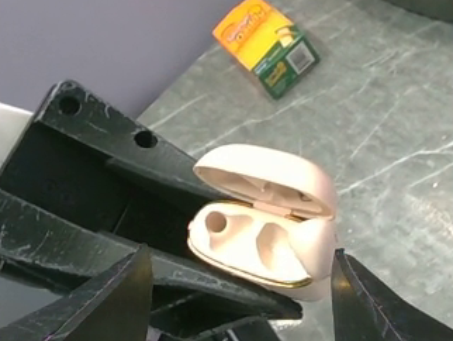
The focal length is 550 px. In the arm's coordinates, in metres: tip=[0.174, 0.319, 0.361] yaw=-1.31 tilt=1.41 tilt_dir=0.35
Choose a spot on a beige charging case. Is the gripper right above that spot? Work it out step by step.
Beige charging case: at (272, 237)
Spot straight below the gripper: (294, 299)
Error right in the image ≈ -0.006 m
Error up in the image ≈ 0.021 m
Image right, in the arm's axes = (cos(yaw), sin(yaw)) = (cos(-1.31), sin(-1.31)) = (0.258, -0.966)
Image up, in the arm's axes = (-sin(yaw), cos(yaw)) = (0.966, 0.258)
Move = error right × image right + error up × image up = -0.006 × (0.258, -0.966) + 0.021 × (0.966, 0.258) = (0.019, 0.011) m
Goal = tip + move = (0.174, 0.319) + (0.019, 0.011) = (0.193, 0.330) m
Length of the move = √(0.019² + 0.011²) = 0.022 m
Lined up (within 0.02 m)? 0.022 ≥ 0.02, so no
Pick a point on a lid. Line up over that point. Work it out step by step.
Lid: at (253, 174)
Spot straight below the gripper: (294, 299)
Error right in the image ≈ -0.002 m
Error up in the image ≈ 0.035 m
Image right, in the arm's axes = (cos(yaw), sin(yaw)) = (cos(-1.31), sin(-1.31)) = (0.258, -0.966)
Image up, in the arm's axes = (-sin(yaw), cos(yaw)) = (0.966, 0.258)
Move = error right × image right + error up × image up = -0.002 × (0.258, -0.966) + 0.035 × (0.966, 0.258) = (0.033, 0.011) m
Goal = tip + move = (0.174, 0.319) + (0.033, 0.011) = (0.207, 0.330) m
Length of the move = √(0.033² + 0.011²) = 0.035 m
Lined up to begin with (within 0.02 m)? 0.035 ≥ 0.02, so no
